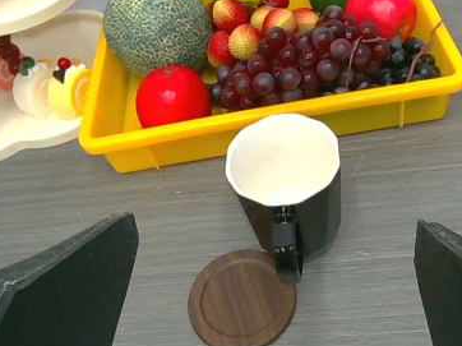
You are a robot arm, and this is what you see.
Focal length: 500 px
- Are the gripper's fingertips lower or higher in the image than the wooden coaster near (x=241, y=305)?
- higher
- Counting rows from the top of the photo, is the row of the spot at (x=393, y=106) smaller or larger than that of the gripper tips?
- smaller
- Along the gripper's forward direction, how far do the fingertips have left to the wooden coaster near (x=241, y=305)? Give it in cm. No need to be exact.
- 9 cm
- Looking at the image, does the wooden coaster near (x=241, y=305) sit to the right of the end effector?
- no
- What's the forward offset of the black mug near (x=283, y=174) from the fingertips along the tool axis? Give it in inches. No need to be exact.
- 6 in
